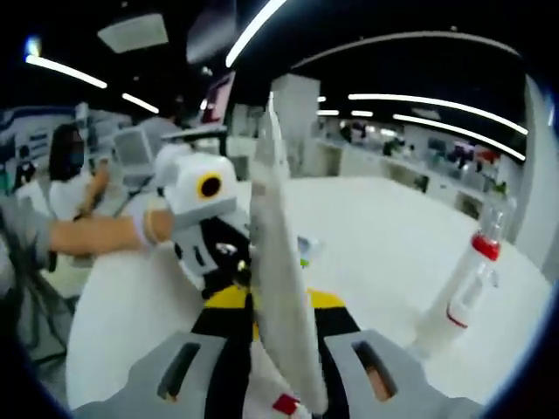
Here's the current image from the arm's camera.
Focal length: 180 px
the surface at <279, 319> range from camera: 0.066 m
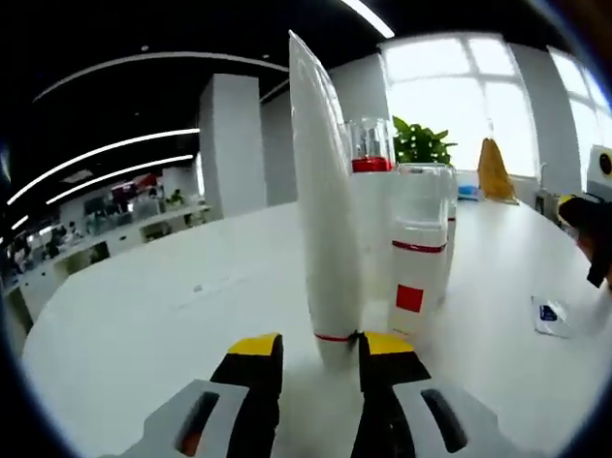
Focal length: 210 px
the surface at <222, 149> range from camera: 2.257 m
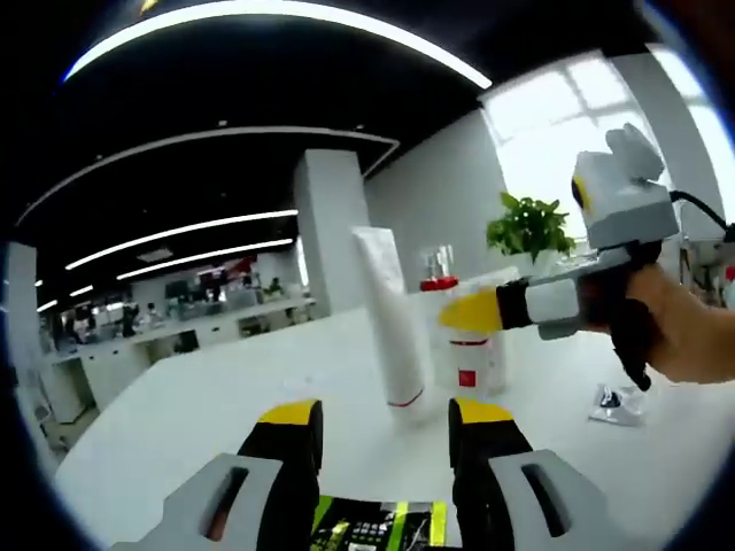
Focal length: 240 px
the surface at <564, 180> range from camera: 1.578 m
